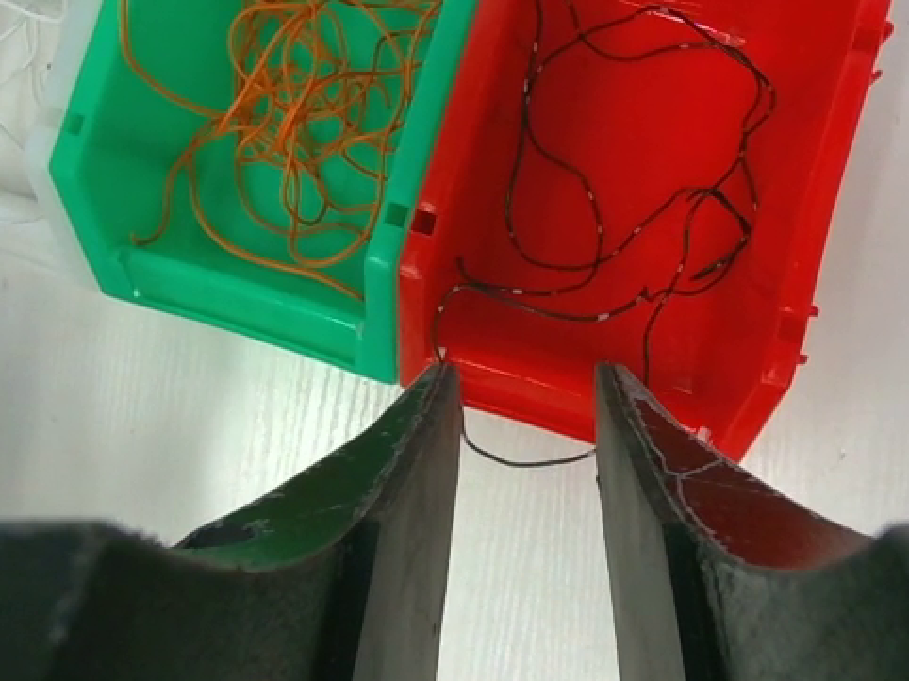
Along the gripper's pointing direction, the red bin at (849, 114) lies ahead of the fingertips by 4 inches.
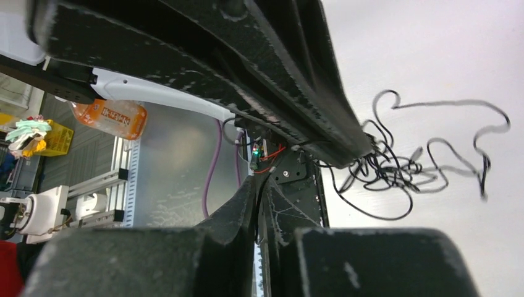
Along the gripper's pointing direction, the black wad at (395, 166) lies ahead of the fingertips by 6 inches.
